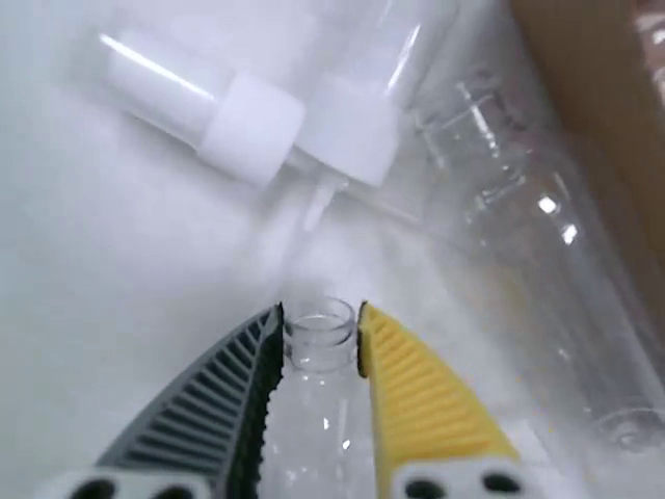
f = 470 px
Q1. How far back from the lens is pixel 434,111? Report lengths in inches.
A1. 5.2

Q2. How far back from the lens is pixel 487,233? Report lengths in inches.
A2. 5.6

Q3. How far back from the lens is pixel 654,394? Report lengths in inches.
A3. 6.2

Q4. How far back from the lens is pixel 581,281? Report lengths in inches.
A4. 5.7

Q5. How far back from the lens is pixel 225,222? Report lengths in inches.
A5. 5.5

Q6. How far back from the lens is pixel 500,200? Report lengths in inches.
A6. 5.4

